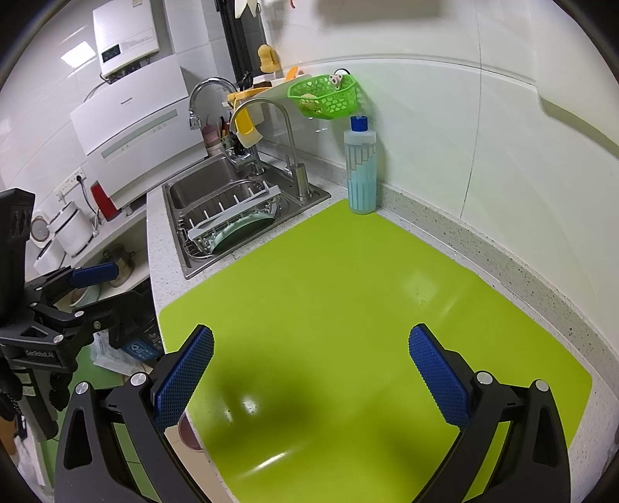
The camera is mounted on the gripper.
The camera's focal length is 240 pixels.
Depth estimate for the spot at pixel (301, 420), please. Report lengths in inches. around 10.0 inches
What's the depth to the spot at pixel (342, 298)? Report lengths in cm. around 37.3 centimeters
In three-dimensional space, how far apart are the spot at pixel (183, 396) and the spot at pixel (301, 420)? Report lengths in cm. around 23.3 centimeters
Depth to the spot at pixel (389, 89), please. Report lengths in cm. around 32.5 centimeters
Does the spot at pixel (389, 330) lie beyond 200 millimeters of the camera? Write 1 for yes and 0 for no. 1
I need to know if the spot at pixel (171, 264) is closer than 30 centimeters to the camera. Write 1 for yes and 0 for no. 0
